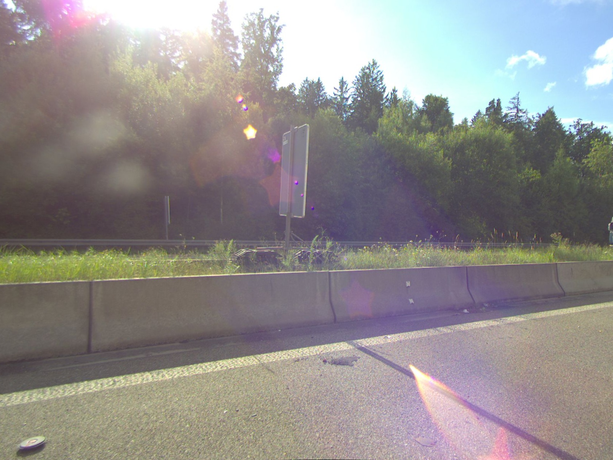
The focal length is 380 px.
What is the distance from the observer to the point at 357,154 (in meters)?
36.0

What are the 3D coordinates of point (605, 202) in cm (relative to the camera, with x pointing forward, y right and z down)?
(5202, 4334, -379)

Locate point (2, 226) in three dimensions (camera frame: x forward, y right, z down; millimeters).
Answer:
(22032, -16782, -171)

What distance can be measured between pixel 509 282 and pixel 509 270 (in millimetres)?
279

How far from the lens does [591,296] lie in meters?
8.66

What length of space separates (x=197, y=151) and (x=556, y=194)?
46890 millimetres

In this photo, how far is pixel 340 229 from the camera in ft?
109

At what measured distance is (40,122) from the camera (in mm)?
21974

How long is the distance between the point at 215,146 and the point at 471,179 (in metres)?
25.4

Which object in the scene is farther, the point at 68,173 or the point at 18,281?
the point at 68,173

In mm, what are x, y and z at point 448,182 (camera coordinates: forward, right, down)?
(40101, 15438, -4978)

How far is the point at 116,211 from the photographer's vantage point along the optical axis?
972 inches

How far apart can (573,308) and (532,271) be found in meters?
1.91

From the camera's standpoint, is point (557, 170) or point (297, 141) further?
point (557, 170)

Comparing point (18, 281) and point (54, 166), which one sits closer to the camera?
point (18, 281)

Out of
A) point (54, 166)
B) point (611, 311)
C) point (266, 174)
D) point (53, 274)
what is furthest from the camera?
point (266, 174)

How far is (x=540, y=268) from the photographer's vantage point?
9.42 meters

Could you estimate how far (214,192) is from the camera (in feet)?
92.2

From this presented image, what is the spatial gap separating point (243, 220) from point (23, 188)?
13549mm

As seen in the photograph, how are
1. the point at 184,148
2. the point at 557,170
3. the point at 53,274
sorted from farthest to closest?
1. the point at 557,170
2. the point at 184,148
3. the point at 53,274

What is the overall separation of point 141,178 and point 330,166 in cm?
1371

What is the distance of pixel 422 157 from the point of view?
35.5m

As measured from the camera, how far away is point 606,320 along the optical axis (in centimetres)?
633
